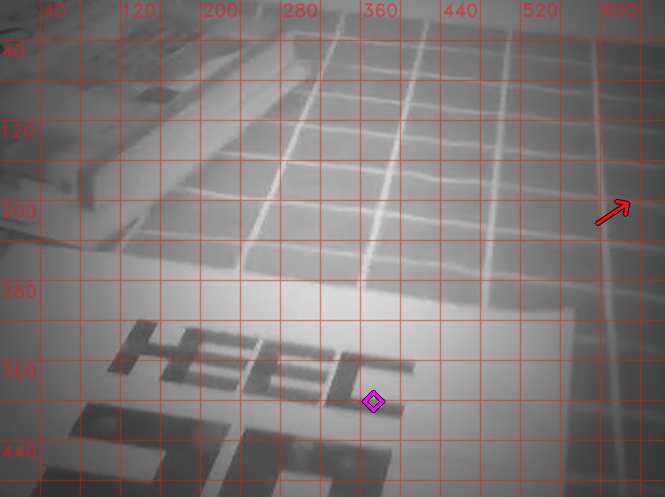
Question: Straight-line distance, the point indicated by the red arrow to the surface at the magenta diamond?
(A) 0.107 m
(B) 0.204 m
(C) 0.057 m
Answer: (B) 0.204 m

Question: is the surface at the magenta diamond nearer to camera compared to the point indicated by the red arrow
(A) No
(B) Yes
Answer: (B) Yes

